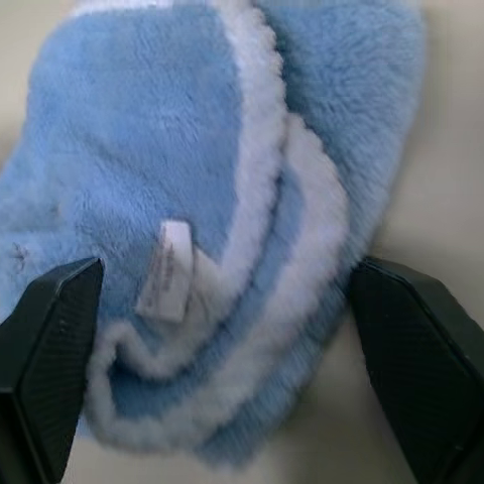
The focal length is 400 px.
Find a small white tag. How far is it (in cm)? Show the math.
Pixel: (162, 299)
Opposite edges: (158, 319), (182, 221)
Span in the image = sqrt((182 - 158)^2 + (319 - 221)^2) = 101 px
Physical span ≈ 2.3 cm
Distance = focal length * physical span / span in the image = 400 * 2.3 / 101 = 9.1 cm
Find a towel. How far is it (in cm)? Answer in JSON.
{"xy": [210, 146], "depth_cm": 9.2}
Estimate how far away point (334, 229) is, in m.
0.080
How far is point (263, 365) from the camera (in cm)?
8.4
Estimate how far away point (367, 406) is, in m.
0.082
